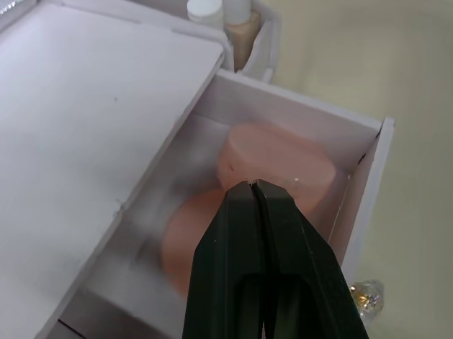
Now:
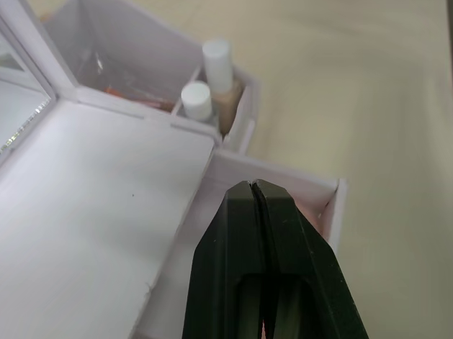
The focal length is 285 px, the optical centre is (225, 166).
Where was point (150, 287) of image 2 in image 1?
[122, 204]
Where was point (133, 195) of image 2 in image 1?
[116, 102]
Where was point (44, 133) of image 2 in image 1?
[18, 36]
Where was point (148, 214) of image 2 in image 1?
[132, 123]
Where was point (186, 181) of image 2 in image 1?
[185, 89]
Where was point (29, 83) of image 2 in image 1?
out of view
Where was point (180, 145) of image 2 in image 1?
[181, 51]
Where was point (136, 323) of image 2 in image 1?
[100, 251]
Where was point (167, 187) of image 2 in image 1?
[160, 94]
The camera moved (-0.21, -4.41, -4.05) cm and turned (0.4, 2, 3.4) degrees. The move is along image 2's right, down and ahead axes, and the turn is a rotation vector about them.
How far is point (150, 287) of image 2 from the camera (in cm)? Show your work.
Same point in image 1: (122, 204)
Lens distortion: small
Corrected for the turn = (122, 204) rotated by (-0.4, -2, -3.4) degrees = (113, 213)
Shift in y = 213 − 287 = -74 px
Pixels from centre = 213 − 166 = 47 px
Depth = (focal length × move down − pixels from centre × move ahead) / shift = (285 × (-4.41) − 47 × (-4.05)) / (-74) = (-1256.85 − (-190.35)) / (-74) = -1066.5 / (-74) = 14.4 cm
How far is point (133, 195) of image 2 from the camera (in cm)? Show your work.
Same point in image 1: (116, 102)
Lens distortion: small
Corrected for the turn = (116, 102) rotated by (-0.4, -2, -3.4) degrees = (101, 110)
Shift in y = 110 − 195 = -85 px
Pixels from centre = 110 − 166 = -56 px
Depth = (focal length × move down − pixels from centre × move ahead) / shift = (285 × (-4.41) − (-56) × (-4.05)) / (-85) = (-1256.85 − 226.8) / (-85) = -1483.65 / (-85) = 17.5 cm
